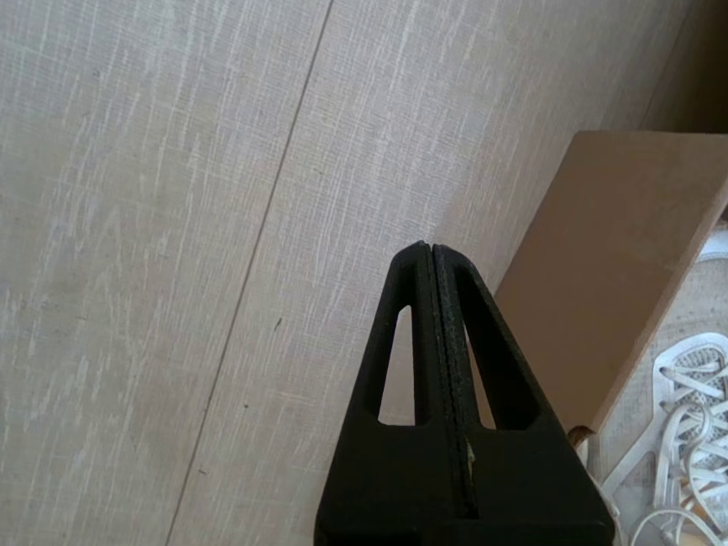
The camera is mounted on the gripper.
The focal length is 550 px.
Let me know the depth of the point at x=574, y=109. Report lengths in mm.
308
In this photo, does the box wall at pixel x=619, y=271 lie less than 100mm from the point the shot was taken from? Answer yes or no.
No.
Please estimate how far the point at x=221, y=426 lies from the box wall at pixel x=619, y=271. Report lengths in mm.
228
